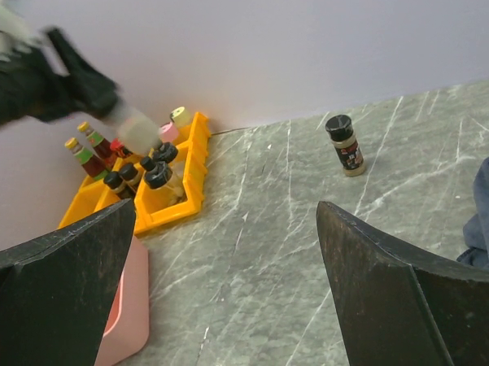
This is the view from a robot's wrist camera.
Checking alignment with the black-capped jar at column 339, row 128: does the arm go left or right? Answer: right
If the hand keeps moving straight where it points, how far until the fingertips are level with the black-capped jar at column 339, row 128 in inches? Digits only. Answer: 11.2
